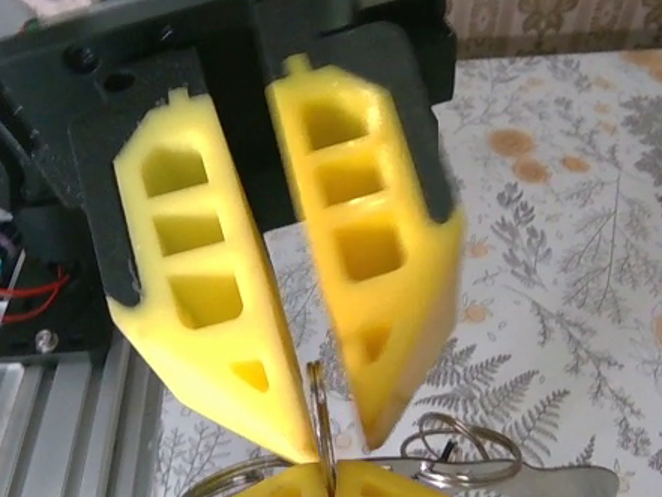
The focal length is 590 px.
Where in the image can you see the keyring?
(318, 413)

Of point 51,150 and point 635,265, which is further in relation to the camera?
point 635,265

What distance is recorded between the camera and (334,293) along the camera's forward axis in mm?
93

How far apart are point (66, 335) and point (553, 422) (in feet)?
0.953

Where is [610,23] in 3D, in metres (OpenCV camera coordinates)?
(0.319, -0.257, 0.679)

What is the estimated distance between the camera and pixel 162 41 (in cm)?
11.6

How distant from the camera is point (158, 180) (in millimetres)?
107

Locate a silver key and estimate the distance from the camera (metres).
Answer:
[565, 488], 0.286 metres

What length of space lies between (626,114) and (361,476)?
54.2cm

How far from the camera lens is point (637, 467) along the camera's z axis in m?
0.301

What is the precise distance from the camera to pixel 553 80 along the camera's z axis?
57.6 cm

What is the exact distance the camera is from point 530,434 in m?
0.316

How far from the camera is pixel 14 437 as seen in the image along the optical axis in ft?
1.045

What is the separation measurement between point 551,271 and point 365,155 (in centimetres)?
33.3

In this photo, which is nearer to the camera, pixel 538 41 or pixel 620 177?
pixel 620 177

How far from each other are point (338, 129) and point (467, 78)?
51.0 centimetres

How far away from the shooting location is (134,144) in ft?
0.345

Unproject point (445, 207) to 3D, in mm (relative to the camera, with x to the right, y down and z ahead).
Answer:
(19, -7, 98)

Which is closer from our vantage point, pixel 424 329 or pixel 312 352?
pixel 424 329
